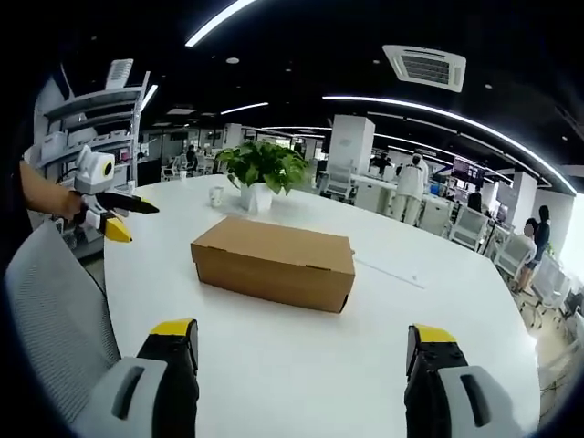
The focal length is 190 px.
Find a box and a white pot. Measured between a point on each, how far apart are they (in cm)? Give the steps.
Box: pixel (285, 265), depth ~ 30.3 cm
White pot: pixel (256, 196), depth ~ 77.5 cm
Gap across the image ~ 26.2 cm
Depth gap = 77.5 - 30.3 = 47.2 cm
Distance = sqrt(gap across the image**2 + depth gap**2) = sqrt(26.2**2 + 47.2**2) = 54.0 cm
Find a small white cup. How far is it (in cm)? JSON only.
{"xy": [215, 192], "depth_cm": 78.8}
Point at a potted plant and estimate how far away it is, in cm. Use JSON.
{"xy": [266, 168], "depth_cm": 72.1}
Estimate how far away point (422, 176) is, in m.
2.232
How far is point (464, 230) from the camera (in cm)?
206.9
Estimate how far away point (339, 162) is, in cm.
534.1
